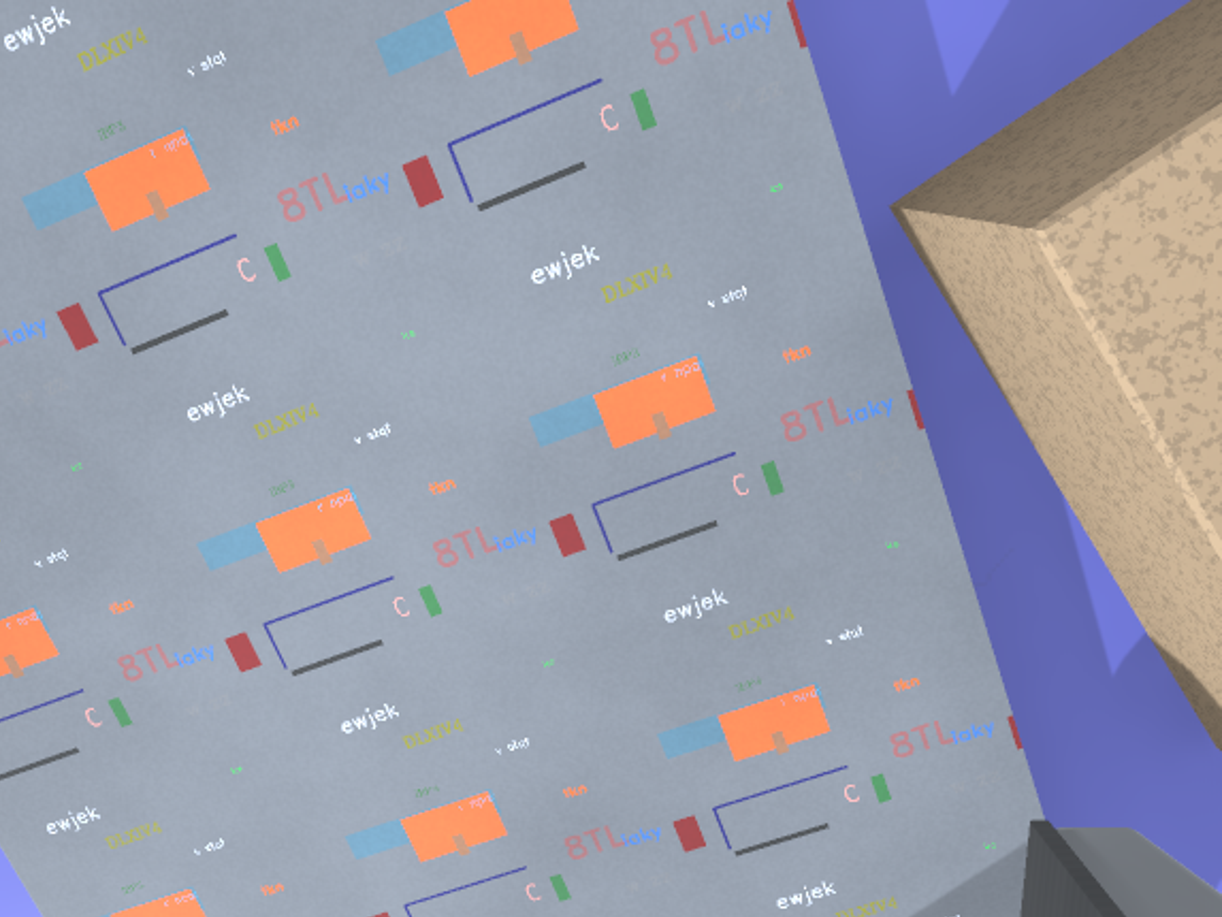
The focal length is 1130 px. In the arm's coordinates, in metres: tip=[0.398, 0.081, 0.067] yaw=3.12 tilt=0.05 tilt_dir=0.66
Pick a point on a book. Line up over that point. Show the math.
Book: at (425, 517)
Spot straight below the gripper: (514, 568)
Error right in the picture: about -0.013 m
Error up in the picture: about 0.009 m
Picture right, in the arm's axes = (cos(yaw), sin(yaw)) = (cos(3.12), sin(3.12)) = (-1.000, 0.022)
Picture up, in the arm's axes = (-sin(yaw), cos(yaw)) = (-0.022, -1.000)
Move = error right * picture right + error up * picture up = -0.013 * (-1.000, 0.022) + 0.009 * (-0.022, -1.000) = (0.013, -0.009) m
Goal = tip + move = (0.398, 0.081) + (0.013, -0.009) = (0.411, 0.072) m
Length of the move = sqrt(0.013^2 + (-0.009)^2) = 0.016 m
Lined up before the move (within 0.02 m)? 0.016 < 0.02, so yes
